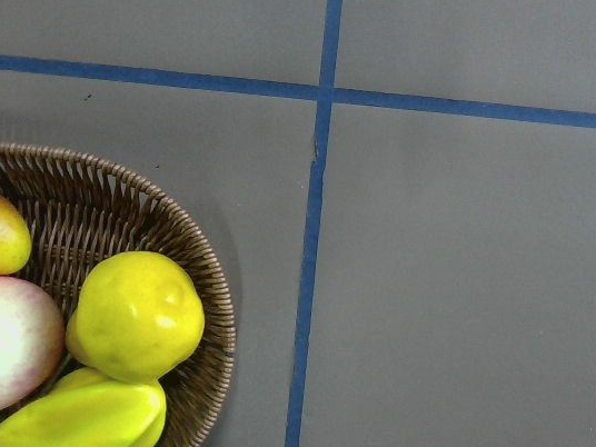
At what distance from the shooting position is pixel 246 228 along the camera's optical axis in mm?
355

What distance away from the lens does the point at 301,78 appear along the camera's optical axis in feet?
1.14

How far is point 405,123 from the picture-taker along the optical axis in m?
0.35

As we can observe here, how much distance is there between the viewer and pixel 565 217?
35.8 centimetres

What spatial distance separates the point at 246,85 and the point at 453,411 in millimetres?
273

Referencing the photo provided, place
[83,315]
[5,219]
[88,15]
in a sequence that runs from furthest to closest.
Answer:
[88,15] → [5,219] → [83,315]

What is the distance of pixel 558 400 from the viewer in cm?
36.8

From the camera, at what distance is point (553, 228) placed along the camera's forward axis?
14.11 inches

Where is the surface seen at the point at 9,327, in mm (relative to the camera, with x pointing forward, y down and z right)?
(294, 59, -162)

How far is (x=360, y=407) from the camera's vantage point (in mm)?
366

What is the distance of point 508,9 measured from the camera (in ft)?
1.14

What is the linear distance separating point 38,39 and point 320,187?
212 millimetres

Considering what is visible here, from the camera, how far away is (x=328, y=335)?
362mm

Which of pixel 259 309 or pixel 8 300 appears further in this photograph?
pixel 259 309

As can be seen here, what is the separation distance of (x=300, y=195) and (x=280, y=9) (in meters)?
0.12

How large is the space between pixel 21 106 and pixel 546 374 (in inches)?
16.11

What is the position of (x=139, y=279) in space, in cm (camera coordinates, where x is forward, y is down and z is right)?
(29.1, 3.2, -8.9)

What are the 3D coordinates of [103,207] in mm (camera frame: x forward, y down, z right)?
(341, -11, -127)

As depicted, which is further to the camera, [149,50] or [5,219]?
[149,50]

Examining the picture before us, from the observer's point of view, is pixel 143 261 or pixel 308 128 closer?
pixel 143 261

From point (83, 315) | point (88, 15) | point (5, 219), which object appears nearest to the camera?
point (83, 315)

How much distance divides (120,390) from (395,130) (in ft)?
0.78

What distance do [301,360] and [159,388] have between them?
9.8 centimetres
